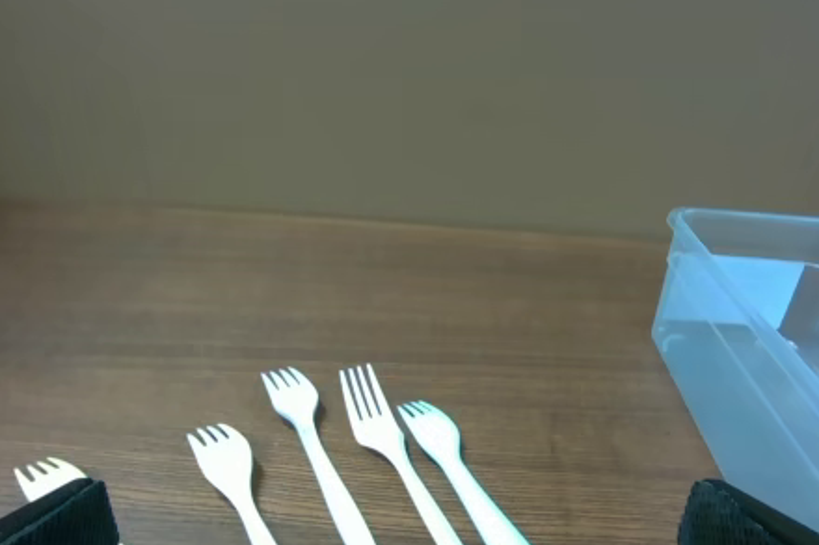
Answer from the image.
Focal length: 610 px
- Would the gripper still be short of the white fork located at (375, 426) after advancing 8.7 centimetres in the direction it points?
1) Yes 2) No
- 1
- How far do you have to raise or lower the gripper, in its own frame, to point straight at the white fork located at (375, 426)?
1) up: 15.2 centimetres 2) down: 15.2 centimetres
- 2
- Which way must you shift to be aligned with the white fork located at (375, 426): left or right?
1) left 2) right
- 1
